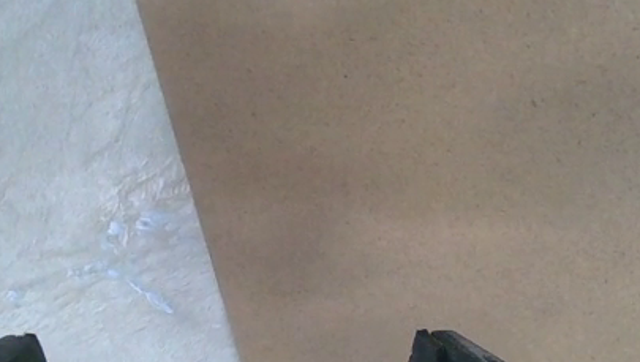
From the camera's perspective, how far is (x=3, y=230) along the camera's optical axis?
204 millimetres

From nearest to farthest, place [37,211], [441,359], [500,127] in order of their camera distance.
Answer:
[441,359] < [500,127] < [37,211]

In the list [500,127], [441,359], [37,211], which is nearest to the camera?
[441,359]

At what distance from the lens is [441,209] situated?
18.8 cm

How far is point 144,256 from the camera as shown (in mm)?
202

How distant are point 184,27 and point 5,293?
0.106 meters

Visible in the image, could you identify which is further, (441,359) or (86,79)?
(86,79)

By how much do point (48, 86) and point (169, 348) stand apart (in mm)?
88

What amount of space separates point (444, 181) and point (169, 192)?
7.7 cm

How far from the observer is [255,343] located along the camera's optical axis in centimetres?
20.7

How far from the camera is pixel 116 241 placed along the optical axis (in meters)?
0.201

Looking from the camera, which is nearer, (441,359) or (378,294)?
(441,359)

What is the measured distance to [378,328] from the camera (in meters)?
0.201

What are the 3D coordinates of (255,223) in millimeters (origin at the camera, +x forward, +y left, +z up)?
(195, 19, -13)

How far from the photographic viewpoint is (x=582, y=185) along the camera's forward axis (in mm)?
183

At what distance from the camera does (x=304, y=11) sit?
6.96 inches

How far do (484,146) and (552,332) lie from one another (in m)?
0.059

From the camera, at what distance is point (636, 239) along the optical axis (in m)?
0.186

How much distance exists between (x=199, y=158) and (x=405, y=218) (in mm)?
60

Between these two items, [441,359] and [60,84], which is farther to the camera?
[60,84]

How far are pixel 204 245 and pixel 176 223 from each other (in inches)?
0.42

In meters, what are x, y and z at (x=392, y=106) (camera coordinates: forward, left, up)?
(0.182, -0.018, 0.019)

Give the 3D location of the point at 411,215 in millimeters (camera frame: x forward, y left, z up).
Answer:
(190, -25, -10)
